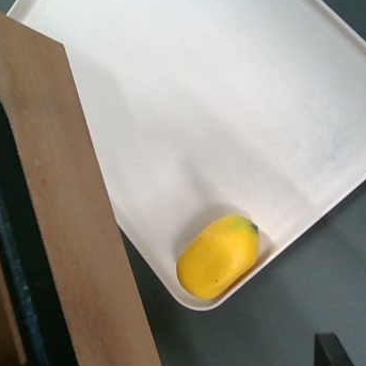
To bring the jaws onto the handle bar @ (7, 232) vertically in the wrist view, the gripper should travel 5 cm up.
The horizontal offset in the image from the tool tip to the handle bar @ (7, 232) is 5 cm left.
